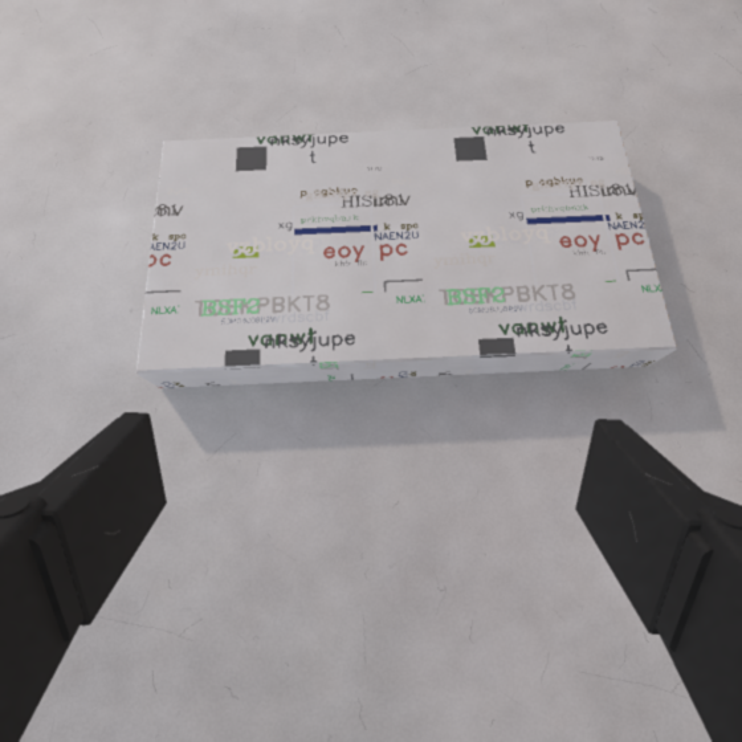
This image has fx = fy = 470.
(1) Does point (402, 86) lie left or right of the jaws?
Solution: right
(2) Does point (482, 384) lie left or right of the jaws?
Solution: right
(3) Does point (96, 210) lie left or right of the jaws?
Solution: left
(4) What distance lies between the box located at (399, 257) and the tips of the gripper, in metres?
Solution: 0.10 metres
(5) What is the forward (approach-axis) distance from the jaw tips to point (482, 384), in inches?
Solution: 3 inches
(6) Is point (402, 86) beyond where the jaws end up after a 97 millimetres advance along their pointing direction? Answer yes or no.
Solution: yes
